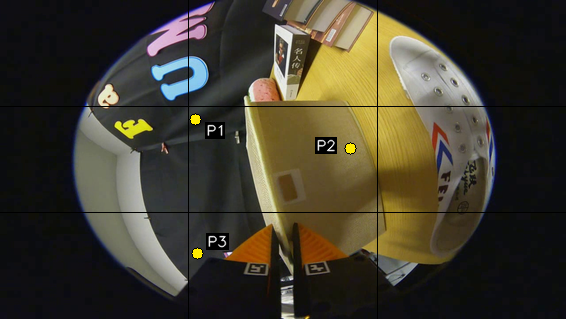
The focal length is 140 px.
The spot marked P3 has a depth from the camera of 81.6 centimetres.
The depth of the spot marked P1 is 88.8 centimetres.
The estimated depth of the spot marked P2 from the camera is 19.5 centimetres.
